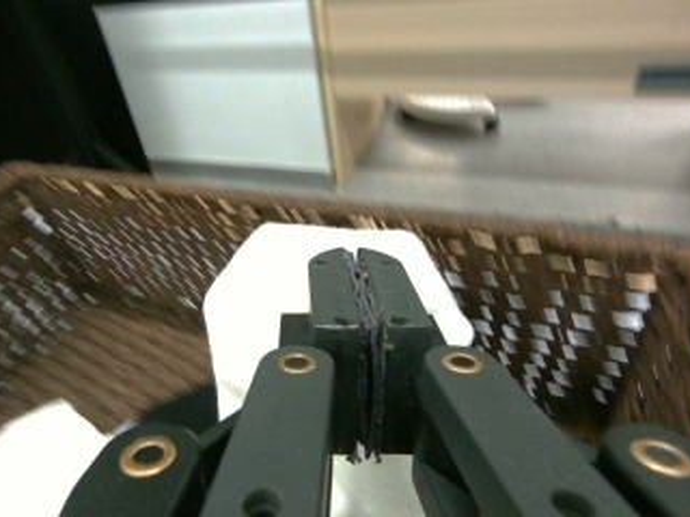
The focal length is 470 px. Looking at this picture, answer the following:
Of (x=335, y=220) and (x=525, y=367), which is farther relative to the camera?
(x=525, y=367)

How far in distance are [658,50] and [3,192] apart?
1.315 meters

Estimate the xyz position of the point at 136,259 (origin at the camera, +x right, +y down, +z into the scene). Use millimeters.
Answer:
(-148, 1, 322)

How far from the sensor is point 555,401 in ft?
0.866

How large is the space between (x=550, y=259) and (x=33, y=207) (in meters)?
0.323

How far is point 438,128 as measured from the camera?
187.2cm

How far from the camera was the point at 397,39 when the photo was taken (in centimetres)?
126.5

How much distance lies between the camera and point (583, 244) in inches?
7.73

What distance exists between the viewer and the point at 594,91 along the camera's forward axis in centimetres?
121.3

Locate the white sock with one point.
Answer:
[264, 285]

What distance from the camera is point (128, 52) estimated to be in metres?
1.497

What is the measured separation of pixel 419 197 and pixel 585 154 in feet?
1.933

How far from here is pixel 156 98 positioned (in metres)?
1.583

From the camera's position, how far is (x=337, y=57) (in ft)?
4.416

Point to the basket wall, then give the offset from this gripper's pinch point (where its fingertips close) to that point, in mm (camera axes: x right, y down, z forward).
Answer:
[70,268], offset (-213, 1, 233)

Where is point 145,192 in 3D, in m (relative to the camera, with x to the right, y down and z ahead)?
(-0.119, -0.039, 0.270)

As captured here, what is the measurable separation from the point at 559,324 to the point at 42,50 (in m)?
1.519

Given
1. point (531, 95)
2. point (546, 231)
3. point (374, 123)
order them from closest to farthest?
point (546, 231) → point (531, 95) → point (374, 123)

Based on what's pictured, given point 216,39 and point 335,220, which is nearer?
point 335,220
